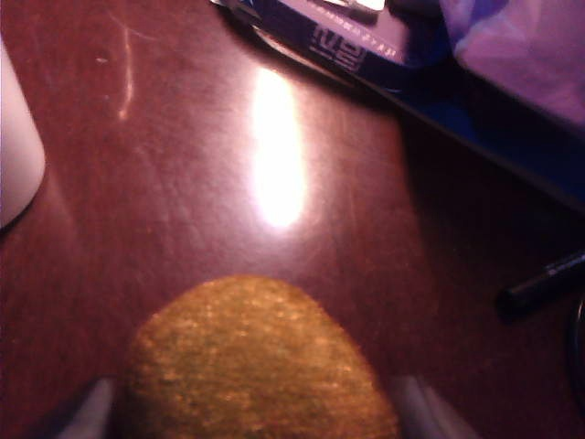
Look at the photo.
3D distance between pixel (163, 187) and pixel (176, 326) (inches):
3.0
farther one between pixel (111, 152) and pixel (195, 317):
pixel (111, 152)
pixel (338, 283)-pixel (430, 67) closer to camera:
pixel (338, 283)
